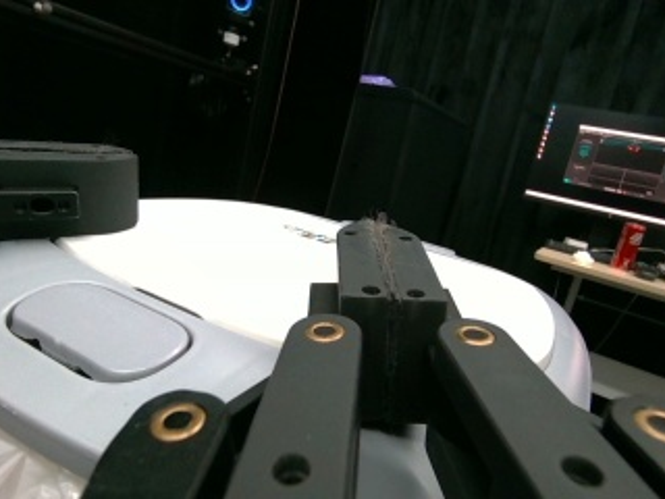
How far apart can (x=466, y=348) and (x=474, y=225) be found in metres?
2.10

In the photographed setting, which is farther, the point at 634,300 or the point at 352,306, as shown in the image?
the point at 634,300

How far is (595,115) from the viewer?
1.59 metres

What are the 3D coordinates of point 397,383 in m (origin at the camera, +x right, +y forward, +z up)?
(0.012, 0.082, -0.024)

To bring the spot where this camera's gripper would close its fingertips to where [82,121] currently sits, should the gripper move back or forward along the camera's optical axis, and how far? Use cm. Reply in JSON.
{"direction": "forward", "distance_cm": 93.5}

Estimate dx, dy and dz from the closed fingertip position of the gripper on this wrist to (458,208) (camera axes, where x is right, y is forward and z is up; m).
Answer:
(0.577, 1.990, 0.196)

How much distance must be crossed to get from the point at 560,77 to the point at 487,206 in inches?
23.63

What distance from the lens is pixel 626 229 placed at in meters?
1.34

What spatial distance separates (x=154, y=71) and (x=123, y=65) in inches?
3.80

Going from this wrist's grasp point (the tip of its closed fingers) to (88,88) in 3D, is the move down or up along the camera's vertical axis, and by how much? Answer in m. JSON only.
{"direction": "up", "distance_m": 0.377}

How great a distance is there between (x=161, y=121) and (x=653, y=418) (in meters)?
1.36

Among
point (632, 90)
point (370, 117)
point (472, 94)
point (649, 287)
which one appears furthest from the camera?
point (472, 94)

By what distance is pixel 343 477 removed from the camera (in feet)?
0.15

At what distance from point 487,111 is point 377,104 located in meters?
0.73

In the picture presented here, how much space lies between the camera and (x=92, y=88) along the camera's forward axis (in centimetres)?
104.5

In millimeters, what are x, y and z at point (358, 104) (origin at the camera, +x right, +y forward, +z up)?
(90, 1555, 498)

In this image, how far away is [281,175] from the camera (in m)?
1.51

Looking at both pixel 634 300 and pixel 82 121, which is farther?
pixel 634 300

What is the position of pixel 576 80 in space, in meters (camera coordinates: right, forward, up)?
(0.995, 1.818, 0.690)

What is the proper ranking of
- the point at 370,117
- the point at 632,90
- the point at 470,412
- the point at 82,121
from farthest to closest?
the point at 632,90 > the point at 370,117 > the point at 82,121 > the point at 470,412

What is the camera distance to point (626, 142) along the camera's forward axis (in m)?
1.55

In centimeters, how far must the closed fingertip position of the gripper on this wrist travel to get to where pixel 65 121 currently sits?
112.6

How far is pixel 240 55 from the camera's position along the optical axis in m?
1.36

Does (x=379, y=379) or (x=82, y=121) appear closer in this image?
(x=379, y=379)

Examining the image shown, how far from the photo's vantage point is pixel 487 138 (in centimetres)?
201.7

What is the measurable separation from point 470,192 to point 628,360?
3.009 ft

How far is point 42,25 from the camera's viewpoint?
900 millimetres
